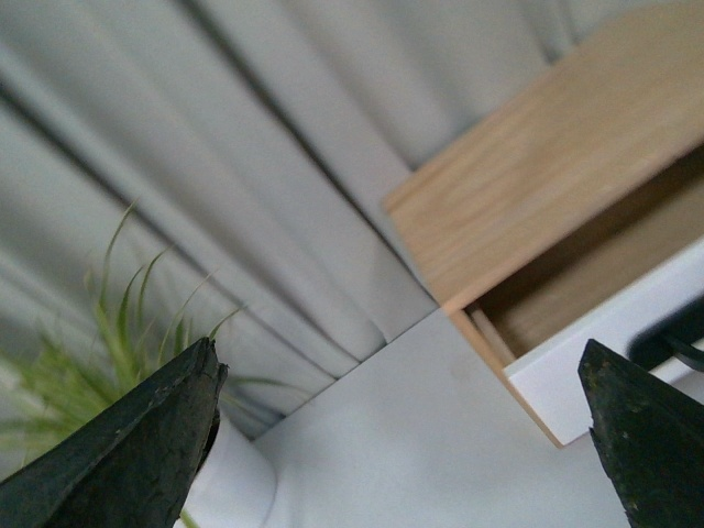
Q1. what is distance of point 310,365 to the camera
A1. around 68.2cm

Q2. what is distance of point 611,405 to the camera
A2. around 8.6cm

Q3. what is distance of point 480,174 to the camera
A3. around 44.2cm

